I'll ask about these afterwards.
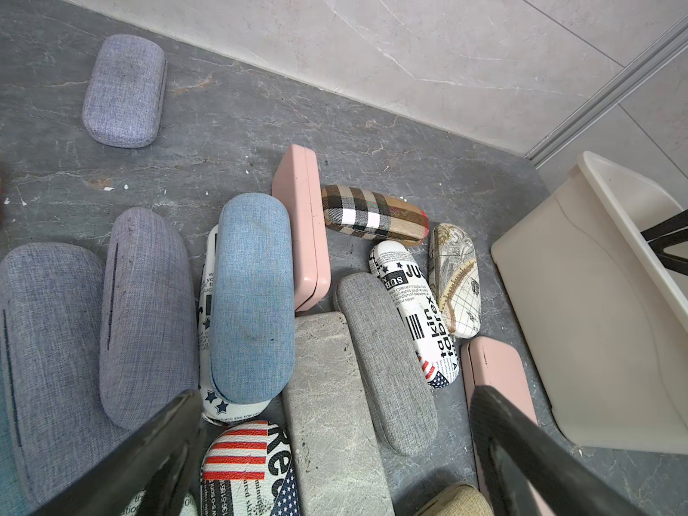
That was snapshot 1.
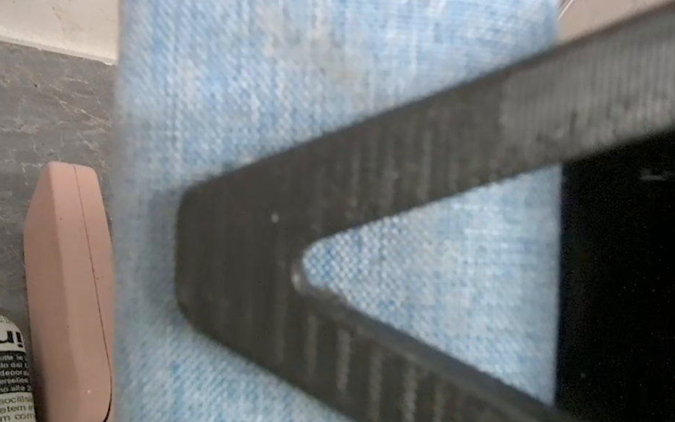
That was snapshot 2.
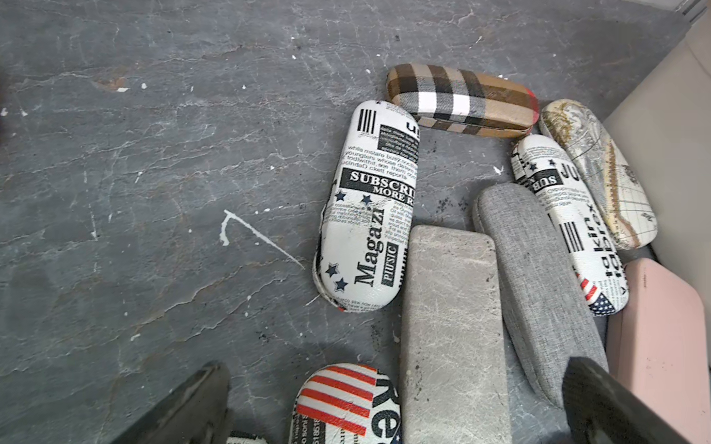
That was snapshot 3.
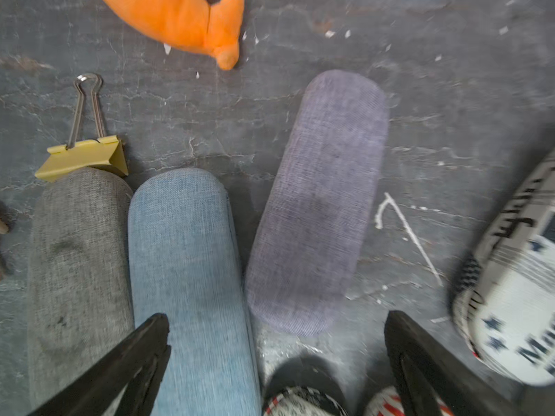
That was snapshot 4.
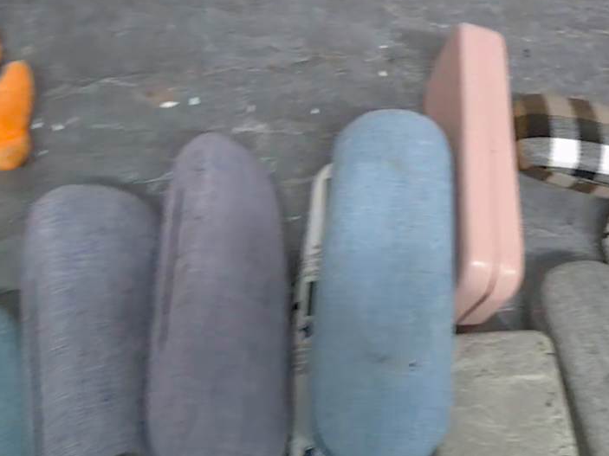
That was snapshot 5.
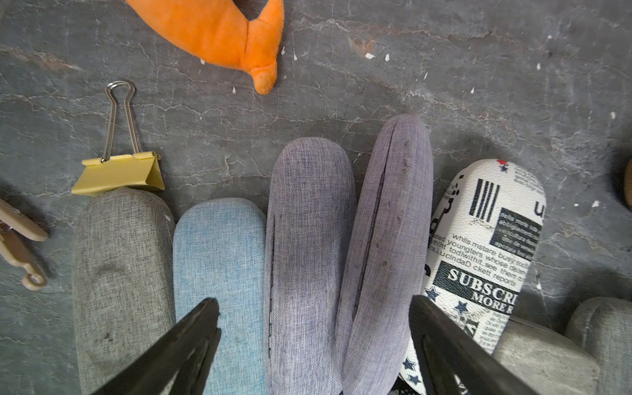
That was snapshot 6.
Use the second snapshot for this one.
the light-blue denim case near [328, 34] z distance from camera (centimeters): 6
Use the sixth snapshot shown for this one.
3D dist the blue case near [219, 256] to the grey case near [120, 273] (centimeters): 6
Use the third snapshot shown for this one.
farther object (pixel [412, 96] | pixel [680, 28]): pixel [680, 28]
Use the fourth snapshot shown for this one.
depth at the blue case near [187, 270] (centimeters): 13
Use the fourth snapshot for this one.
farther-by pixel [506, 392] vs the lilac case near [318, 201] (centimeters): 2
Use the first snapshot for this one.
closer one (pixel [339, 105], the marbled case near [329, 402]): marbled case near [329, 402]
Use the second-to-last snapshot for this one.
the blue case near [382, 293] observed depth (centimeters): 26
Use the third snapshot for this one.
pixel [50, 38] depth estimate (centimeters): 29
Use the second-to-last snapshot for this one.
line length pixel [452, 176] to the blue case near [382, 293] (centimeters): 8
